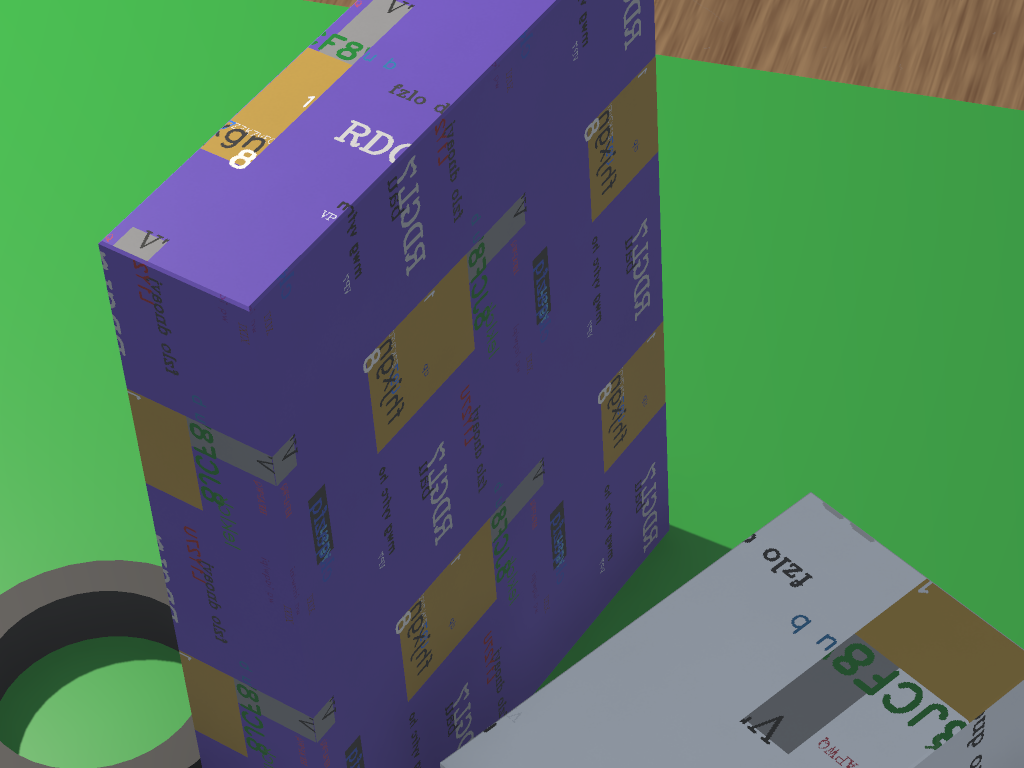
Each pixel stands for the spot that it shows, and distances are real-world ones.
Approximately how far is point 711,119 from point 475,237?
0.38 meters

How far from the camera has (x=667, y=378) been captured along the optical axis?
3.904 feet

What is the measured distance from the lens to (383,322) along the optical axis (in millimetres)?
899

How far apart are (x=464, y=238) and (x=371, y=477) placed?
0.07m

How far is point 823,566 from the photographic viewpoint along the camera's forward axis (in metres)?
1.04

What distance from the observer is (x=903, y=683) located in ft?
3.29

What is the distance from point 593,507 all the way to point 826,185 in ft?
0.79

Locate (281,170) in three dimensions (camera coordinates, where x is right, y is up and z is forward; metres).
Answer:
(-0.062, 0.057, 0.872)

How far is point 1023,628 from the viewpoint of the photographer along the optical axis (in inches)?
43.23

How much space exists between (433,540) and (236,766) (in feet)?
0.32

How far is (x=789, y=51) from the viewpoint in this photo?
2.37m

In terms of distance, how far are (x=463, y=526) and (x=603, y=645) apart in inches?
2.53

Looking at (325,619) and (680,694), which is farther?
(680,694)

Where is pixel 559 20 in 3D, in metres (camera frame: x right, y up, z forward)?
(0.014, 0.103, 0.921)

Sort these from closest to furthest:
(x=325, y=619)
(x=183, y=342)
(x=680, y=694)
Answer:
1. (x=183, y=342)
2. (x=325, y=619)
3. (x=680, y=694)

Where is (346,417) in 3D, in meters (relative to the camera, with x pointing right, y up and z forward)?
(-0.046, -0.009, 0.902)

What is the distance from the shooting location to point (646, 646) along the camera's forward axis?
40.10 inches

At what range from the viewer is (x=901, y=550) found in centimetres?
112.5

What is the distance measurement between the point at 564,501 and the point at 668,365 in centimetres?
15.6

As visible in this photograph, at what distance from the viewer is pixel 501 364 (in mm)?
973

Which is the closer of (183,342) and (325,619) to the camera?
(183,342)

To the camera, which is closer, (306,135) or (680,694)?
(306,135)

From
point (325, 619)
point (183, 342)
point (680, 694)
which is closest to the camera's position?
point (183, 342)
